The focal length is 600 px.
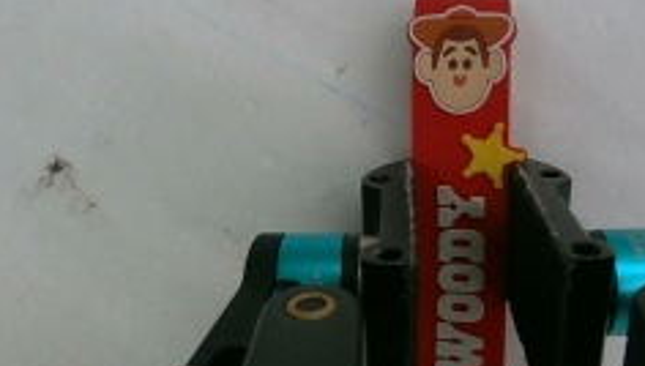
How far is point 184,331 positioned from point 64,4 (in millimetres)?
67

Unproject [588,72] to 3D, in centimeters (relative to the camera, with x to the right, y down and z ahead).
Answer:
(4.9, -2.0, 10.4)

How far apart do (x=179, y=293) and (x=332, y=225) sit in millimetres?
31

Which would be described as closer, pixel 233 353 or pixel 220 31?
pixel 233 353

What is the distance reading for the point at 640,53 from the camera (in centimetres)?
10.2

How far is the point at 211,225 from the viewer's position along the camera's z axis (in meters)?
0.114

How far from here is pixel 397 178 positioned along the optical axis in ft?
0.281

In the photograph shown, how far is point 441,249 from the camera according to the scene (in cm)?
8.8

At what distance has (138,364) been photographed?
11.6 centimetres

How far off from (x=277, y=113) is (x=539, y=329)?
0.203 feet

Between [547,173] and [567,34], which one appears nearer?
[547,173]

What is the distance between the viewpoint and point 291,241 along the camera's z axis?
0.084 meters

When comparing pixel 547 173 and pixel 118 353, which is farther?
pixel 118 353

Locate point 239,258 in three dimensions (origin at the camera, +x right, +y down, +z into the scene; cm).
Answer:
(-1.5, 1.4, 11.3)

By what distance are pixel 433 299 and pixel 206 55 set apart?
63 millimetres

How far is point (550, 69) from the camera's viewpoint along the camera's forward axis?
4.12 inches

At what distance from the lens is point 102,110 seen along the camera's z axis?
0.389 ft

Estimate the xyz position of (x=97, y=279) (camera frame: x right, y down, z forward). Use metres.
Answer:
(-0.042, 0.018, 0.118)

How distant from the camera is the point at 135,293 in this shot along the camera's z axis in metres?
0.116

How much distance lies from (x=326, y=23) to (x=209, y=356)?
0.066 metres

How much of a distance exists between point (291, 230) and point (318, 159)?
0.014 m
